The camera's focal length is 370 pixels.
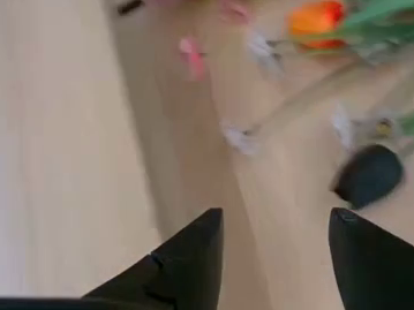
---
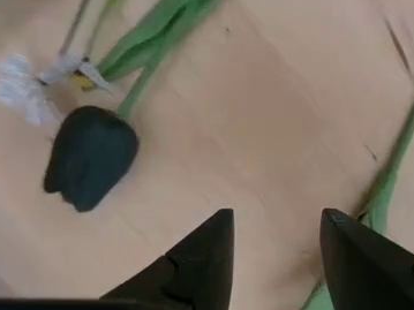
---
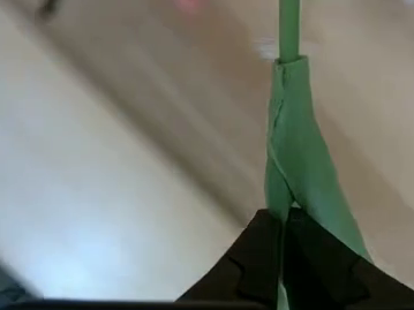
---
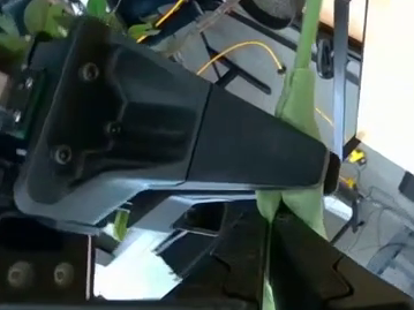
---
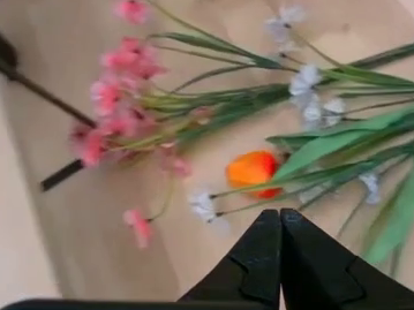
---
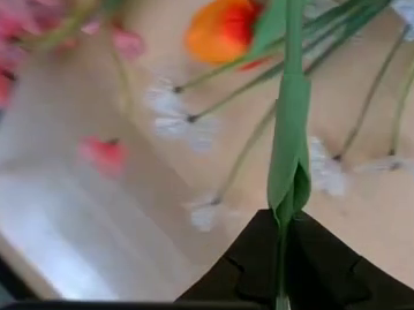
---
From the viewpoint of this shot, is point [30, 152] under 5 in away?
no
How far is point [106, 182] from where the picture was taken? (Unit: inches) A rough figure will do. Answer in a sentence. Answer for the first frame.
Point [106, 182] lies at roughly 6 in from the camera.
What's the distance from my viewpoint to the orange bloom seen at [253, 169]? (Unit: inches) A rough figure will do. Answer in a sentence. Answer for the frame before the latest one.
The camera is separated from the orange bloom seen at [253, 169] by 11 in.
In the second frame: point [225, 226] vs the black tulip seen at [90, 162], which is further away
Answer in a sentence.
Comparing point [225, 226] with the black tulip seen at [90, 162], the object at greater depth is the black tulip seen at [90, 162].
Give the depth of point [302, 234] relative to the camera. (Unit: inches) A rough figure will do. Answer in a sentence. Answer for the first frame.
From where the picture was taken, point [302, 234] is about 10 in away.
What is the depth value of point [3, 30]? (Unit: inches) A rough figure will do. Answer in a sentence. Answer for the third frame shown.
The camera's distance to point [3, 30] comes out to 6 in.
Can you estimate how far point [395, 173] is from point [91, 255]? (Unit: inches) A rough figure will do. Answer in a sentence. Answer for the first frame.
The distance of point [91, 255] from point [395, 173] is about 7 in.
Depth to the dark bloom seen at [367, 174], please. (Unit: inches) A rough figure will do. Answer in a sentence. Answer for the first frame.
The dark bloom seen at [367, 174] appears at a camera distance of 9 in.
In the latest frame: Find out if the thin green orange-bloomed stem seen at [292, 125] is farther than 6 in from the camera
no
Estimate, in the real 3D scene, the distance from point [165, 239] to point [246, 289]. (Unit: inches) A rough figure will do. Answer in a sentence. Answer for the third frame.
Going straight from point [165, 239] to point [246, 289] covers 4 in.
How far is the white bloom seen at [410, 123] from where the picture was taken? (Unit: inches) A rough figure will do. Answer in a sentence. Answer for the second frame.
The depth of the white bloom seen at [410, 123] is 7 in.
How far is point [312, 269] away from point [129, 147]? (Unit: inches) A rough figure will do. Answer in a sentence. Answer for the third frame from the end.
In the real scene, point [312, 269] and point [129, 147] are separated by 2 in, point to point.
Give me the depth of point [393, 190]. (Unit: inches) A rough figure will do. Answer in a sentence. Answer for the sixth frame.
Along the camera's viewing axis, point [393, 190] is 8 in out.
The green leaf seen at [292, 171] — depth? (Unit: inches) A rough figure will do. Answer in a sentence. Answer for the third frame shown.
In camera coordinates, the green leaf seen at [292, 171] has a depth of 3 in.
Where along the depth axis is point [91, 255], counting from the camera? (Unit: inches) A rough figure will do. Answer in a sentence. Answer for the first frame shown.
Point [91, 255] is at a depth of 6 in.
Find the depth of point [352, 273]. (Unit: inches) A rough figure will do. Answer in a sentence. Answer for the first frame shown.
The camera sees point [352, 273] at a depth of 3 in.
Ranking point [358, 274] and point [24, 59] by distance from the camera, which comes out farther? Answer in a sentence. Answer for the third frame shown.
Between point [24, 59] and point [358, 274], the one that lies farther from the camera is point [24, 59].
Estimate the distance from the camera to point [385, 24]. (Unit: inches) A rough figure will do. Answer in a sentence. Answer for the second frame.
Point [385, 24] is at a depth of 7 in.
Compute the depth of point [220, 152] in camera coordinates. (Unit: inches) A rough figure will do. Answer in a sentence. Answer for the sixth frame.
Point [220, 152] appears at a camera distance of 9 in.
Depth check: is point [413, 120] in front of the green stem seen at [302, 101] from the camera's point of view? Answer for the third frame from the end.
no
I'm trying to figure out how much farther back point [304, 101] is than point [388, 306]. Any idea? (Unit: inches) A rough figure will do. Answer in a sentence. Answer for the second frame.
Depth-wise, point [304, 101] exceeds point [388, 306] by 4 in.
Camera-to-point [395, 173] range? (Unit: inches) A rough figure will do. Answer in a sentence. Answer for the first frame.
The depth at point [395, 173] is 9 in.
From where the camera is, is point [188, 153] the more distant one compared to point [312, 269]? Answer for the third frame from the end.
yes
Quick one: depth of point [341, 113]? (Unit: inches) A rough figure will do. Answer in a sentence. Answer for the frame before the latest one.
From the lens, point [341, 113] is about 12 in away.
